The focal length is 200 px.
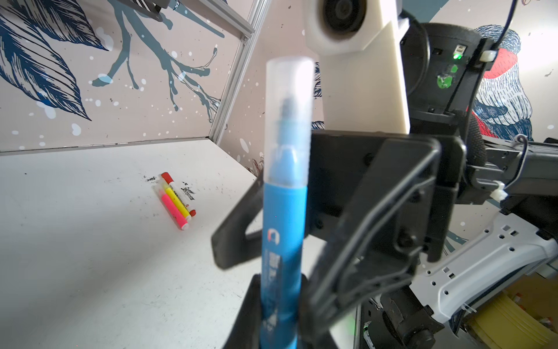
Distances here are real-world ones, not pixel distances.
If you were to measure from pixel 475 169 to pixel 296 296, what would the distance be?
188 mm

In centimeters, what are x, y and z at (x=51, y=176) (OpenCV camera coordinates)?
(-42.6, 1.2, 36.9)

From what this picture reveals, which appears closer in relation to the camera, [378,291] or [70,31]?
[378,291]

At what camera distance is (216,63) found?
69.4 cm

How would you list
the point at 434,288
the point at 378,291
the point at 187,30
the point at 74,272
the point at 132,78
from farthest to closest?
1. the point at 187,30
2. the point at 132,78
3. the point at 434,288
4. the point at 74,272
5. the point at 378,291

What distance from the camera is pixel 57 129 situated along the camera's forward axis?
438mm

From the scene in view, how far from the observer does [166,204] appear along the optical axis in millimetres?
438

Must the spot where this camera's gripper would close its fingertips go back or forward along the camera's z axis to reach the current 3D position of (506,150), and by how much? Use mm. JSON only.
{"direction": "forward", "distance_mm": 85}

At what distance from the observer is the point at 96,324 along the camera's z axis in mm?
246

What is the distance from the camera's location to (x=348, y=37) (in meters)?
0.094

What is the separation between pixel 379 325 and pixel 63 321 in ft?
1.656

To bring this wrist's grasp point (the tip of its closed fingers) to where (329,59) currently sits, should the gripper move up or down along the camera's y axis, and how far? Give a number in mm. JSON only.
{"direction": "up", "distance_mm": 108}

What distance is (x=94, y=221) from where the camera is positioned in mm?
343

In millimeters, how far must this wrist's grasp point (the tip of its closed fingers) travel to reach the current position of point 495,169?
204

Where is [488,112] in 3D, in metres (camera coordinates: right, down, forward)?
(0.523, -0.133, 0.487)

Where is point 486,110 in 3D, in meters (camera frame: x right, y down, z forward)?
(0.519, -0.138, 0.487)

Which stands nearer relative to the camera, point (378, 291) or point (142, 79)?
point (378, 291)

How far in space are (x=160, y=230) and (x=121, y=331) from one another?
16.3 centimetres

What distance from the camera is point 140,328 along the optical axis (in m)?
0.262

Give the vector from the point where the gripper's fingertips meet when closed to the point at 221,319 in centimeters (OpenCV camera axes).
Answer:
(-9.1, 17.3, 22.2)

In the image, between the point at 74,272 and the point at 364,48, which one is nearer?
the point at 364,48

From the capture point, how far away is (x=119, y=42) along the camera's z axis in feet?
1.491

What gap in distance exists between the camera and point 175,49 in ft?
1.842

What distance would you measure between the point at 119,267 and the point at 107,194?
0.166 m

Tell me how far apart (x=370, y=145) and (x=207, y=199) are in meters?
0.490

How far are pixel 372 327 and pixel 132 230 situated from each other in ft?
1.660

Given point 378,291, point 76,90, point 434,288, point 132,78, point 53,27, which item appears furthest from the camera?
point 132,78
